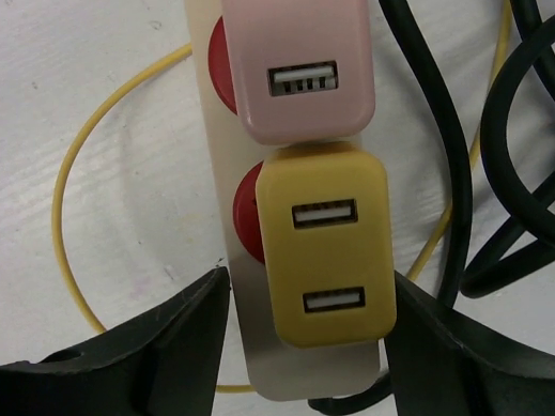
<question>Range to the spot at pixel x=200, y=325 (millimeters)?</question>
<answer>111 mm, roughly.</answer>
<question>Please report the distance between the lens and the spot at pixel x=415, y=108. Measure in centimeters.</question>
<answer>Looks like 15.2 cm.</answer>
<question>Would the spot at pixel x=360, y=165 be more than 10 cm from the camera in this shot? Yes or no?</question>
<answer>no</answer>
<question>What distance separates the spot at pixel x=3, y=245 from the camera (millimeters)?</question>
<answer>About 175 mm from the camera.</answer>
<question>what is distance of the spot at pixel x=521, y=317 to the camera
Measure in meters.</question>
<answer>Around 0.167 m.</answer>
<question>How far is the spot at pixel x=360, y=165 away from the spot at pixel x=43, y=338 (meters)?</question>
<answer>It comes to 0.168 m.</answer>
